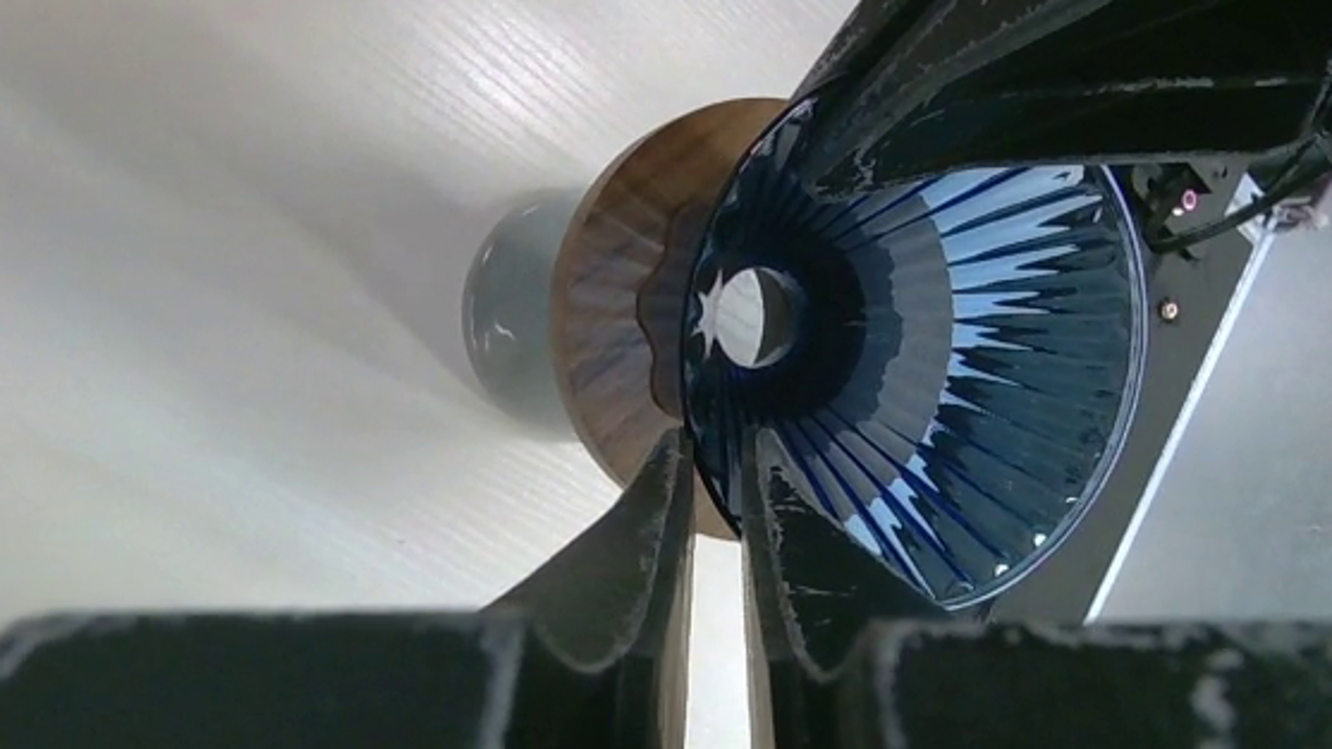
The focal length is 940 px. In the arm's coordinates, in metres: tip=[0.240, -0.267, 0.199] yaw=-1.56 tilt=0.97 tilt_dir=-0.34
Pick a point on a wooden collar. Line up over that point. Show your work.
Wooden collar: pixel (615, 305)
Where the gripper would land: (611, 421)
Offset right in the picture ~ 0.000 m
Offset up in the picture ~ 0.024 m
Picture right, in the arm's axes = (cos(yaw), sin(yaw)) = (cos(-1.56), sin(-1.56)) = (0.011, -1.000)
Picture up, in the arm's axes = (-sin(yaw), cos(yaw)) = (1.000, 0.011)
Move = offset right * picture right + offset up * picture up = 0.000 * (0.011, -1.000) + 0.024 * (1.000, 0.011) = (0.024, 0.000) m
Goal = tip + move = (0.240, -0.267) + (0.024, 0.000) = (0.264, -0.267) m
Length of the move = sqrt(0.024**2 + 0.000**2) = 0.024 m
Lined up before moving (within 0.02 m)? 0.024 >= 0.02, so no
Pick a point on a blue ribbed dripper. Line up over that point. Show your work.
Blue ribbed dripper: pixel (962, 352)
Where the gripper would land: (611, 421)
Offset right in the picture ~ 0.068 m
Offset up in the picture ~ 0.013 m
Picture right, in the arm's axes = (cos(yaw), sin(yaw)) = (cos(-1.56), sin(-1.56)) = (0.011, -1.000)
Picture up, in the arm's axes = (-sin(yaw), cos(yaw)) = (1.000, 0.011)
Move = offset right * picture right + offset up * picture up = 0.068 * (0.011, -1.000) + 0.013 * (1.000, 0.011) = (0.014, -0.068) m
Goal = tip + move = (0.240, -0.267) + (0.014, -0.068) = (0.254, -0.335) m
Length of the move = sqrt(0.014**2 + (-0.068)**2) = 0.069 m
Lined up before moving (within 0.02 m)? 0.069 >= 0.02, so no
